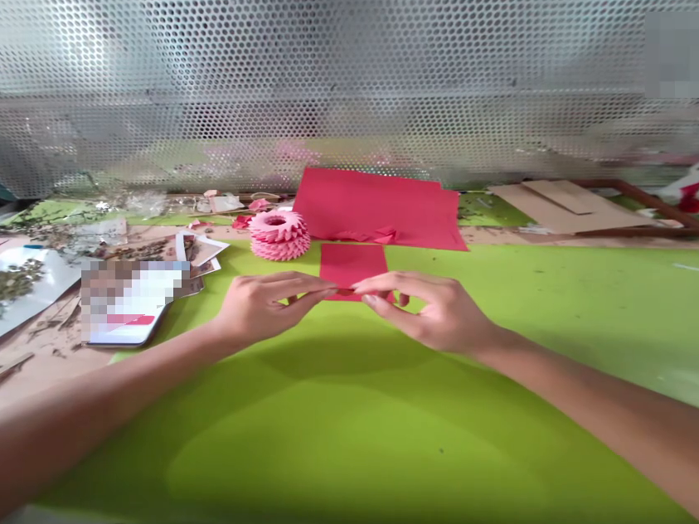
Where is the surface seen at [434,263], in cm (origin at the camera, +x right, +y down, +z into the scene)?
(13.3, 0.2, 45.3)

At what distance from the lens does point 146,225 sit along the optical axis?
490mm

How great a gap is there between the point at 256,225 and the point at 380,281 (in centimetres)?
24.1

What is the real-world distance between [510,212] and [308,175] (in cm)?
43.9

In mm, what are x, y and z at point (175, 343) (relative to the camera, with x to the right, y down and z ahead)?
(-168, 105, 242)

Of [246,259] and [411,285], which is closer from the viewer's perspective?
[411,285]

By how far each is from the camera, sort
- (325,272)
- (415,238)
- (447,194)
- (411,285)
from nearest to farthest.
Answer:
1. (411,285)
2. (325,272)
3. (415,238)
4. (447,194)

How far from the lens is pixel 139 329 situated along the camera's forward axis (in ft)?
0.958

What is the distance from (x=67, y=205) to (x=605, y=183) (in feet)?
3.905

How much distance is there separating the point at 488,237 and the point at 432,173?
1.080ft

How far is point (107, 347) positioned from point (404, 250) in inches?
17.68

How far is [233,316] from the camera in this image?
24.2cm

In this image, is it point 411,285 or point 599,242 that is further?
point 599,242

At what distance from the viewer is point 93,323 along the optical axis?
0.944ft

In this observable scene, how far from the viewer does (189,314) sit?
1.079 feet

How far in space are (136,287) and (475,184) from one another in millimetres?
749

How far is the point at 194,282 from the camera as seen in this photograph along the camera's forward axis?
36.8 centimetres

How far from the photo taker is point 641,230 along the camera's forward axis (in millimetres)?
576

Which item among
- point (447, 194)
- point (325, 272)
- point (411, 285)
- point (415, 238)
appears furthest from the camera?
point (447, 194)

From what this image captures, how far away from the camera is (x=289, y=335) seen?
323mm

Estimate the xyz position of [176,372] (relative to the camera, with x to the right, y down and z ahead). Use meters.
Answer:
(-0.156, 0.134, 0.229)

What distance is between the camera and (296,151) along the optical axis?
0.857 metres
